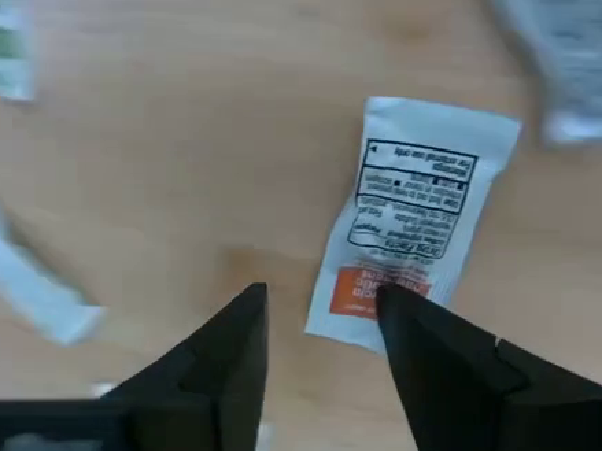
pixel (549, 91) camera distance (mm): 92
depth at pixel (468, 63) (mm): 92
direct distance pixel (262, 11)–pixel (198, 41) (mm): 15
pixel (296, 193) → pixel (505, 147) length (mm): 48
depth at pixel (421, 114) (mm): 98
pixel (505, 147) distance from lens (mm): 98
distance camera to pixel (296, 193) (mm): 109
